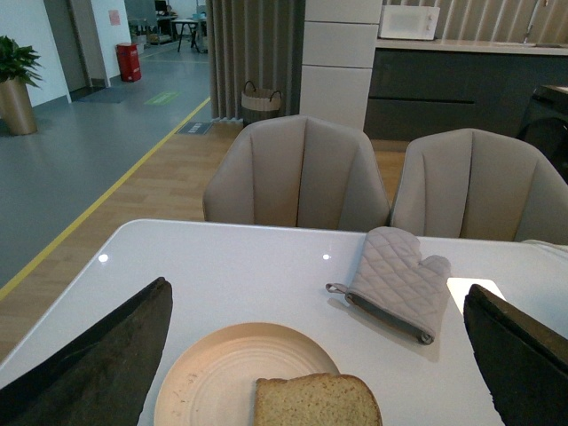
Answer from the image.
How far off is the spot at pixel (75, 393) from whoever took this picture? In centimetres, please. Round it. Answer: 6
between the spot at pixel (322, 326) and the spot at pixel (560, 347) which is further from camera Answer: spot at pixel (322, 326)
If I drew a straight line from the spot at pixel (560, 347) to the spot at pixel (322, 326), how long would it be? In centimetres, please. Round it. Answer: 49
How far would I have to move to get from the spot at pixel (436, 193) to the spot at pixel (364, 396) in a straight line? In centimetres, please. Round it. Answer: 64
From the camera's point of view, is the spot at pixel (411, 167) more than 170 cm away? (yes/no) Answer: no
